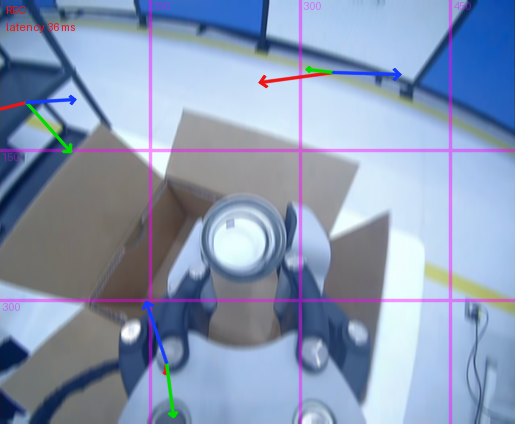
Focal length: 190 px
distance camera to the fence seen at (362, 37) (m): 1.52
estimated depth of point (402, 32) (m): 1.36
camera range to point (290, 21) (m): 1.65
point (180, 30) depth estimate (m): 2.03
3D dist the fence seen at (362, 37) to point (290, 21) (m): 0.67
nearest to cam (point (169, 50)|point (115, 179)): point (115, 179)
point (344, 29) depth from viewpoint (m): 1.52
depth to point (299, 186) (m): 0.31
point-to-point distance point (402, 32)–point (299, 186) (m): 2.20
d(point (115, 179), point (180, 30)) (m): 2.78
